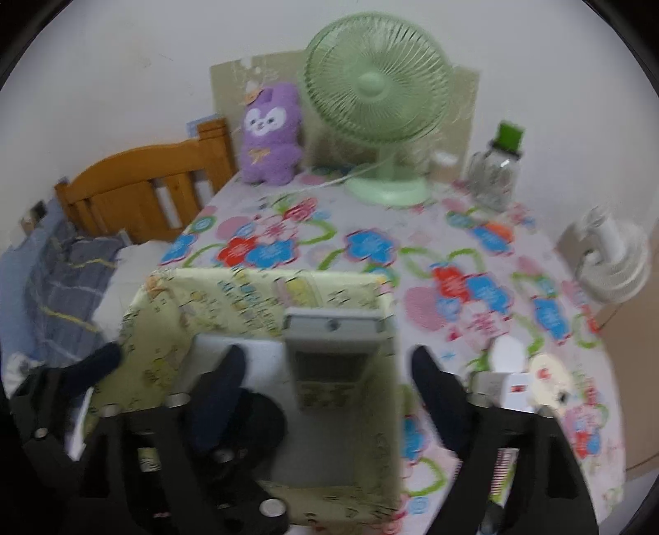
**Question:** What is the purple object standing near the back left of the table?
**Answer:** It is a purple plush toy with a white face.

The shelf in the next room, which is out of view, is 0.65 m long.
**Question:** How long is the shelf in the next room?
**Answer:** 0.65 m

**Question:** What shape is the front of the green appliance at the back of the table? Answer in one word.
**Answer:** Round

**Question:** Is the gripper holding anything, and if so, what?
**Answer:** Nothing clearly visible

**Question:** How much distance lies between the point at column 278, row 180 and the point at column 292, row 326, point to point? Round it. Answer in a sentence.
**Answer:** Taking depth into account, the point at column 278, row 180 and the point at column 292, row 326 are 44 centimeters apart.

